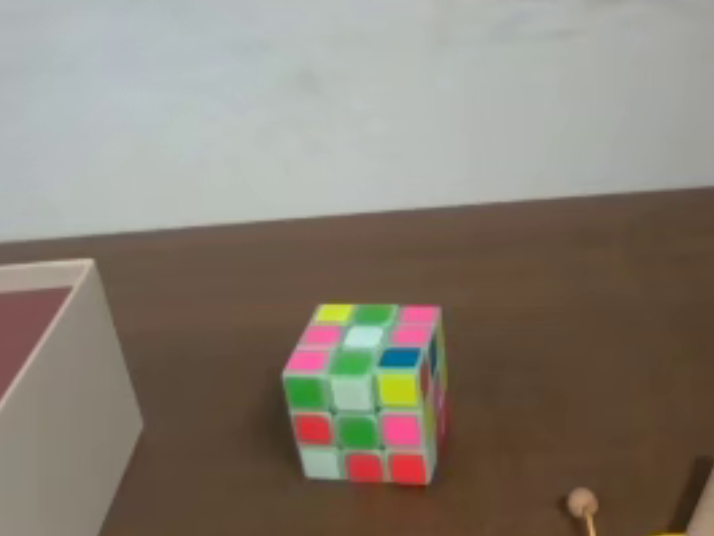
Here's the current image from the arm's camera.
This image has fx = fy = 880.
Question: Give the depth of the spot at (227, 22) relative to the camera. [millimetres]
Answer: I'd say 579 mm.

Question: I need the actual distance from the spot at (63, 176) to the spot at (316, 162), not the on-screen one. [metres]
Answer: I get 0.183 m.

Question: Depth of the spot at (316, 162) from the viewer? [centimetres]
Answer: Roughly 61.8 cm.

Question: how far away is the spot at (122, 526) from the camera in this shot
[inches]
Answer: Close to 14.3 in.

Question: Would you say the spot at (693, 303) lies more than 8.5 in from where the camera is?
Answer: Yes

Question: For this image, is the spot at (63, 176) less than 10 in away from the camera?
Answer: No

